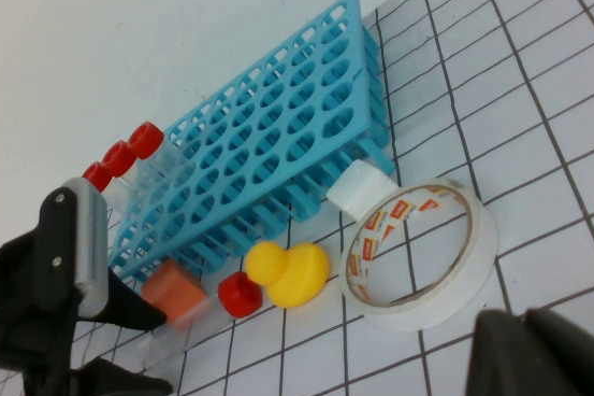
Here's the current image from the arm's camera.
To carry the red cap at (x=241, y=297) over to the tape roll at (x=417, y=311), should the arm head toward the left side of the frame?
No.

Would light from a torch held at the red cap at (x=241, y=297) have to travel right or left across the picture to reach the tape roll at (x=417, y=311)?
Right.

